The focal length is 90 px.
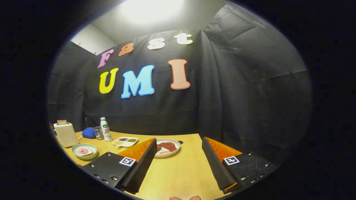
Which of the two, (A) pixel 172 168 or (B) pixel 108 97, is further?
(B) pixel 108 97

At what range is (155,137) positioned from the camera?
61.1cm

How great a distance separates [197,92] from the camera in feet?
2.35

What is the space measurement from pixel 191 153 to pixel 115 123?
764 millimetres

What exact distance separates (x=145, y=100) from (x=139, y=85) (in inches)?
6.50

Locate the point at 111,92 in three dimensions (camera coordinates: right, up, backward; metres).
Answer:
(-0.696, 0.124, -0.721)

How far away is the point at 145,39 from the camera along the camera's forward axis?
30.47 inches

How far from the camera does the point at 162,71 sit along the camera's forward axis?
28.23 inches

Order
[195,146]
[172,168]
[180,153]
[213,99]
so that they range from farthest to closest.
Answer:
[213,99], [195,146], [180,153], [172,168]

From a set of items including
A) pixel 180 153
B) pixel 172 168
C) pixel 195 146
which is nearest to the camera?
pixel 172 168

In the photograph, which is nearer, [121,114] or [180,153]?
[180,153]

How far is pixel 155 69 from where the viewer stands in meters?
0.72

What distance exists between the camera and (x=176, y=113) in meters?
0.70

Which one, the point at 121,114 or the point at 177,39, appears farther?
the point at 177,39

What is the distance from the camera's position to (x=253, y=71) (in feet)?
1.67

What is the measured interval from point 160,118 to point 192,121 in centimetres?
25.5

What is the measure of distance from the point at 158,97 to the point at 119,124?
49.5cm

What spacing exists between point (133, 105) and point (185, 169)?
0.67 meters

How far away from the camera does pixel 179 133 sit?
702 millimetres

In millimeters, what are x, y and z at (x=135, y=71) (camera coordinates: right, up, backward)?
(-427, 348, -726)

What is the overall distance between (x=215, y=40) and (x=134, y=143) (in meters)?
1.24

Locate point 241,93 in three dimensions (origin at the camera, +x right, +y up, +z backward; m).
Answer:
(0.448, 0.084, -0.568)

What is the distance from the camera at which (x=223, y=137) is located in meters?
0.65
